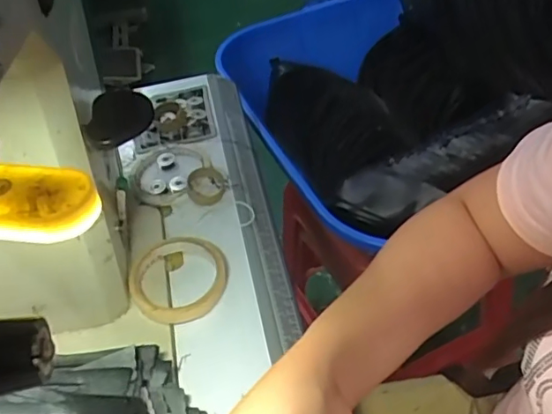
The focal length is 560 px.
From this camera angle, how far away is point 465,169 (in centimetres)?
71.7

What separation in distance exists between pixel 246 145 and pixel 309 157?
15.3 cm

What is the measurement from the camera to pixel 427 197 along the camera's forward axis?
668mm

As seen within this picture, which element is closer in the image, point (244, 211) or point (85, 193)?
point (85, 193)

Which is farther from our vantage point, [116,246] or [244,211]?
[244,211]

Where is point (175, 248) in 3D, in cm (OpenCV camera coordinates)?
(-9.8, 4.1, 54.4)

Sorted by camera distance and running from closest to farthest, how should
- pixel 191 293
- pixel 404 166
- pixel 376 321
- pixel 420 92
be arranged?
pixel 376 321 → pixel 191 293 → pixel 404 166 → pixel 420 92

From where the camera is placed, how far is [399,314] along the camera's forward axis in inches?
14.51

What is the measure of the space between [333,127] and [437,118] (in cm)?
16.3

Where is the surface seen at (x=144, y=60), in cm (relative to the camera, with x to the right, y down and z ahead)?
(-49.3, -54.9, 208.4)

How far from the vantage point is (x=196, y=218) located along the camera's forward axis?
0.58 metres

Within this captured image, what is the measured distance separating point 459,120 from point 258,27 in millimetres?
363

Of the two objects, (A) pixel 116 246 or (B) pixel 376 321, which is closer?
(B) pixel 376 321

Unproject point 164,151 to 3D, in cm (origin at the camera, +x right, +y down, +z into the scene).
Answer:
(-12.8, -6.3, 64.0)

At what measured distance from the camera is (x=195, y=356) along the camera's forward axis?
0.51 metres

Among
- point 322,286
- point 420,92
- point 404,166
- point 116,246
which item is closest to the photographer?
point 116,246

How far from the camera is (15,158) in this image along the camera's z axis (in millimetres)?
344

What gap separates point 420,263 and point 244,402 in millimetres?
165

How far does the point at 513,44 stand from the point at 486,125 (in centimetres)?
12.8

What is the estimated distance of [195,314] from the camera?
49.5 centimetres

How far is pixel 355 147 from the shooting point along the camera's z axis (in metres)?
0.77

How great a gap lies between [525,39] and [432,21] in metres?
0.17

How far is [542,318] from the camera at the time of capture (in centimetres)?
29.1
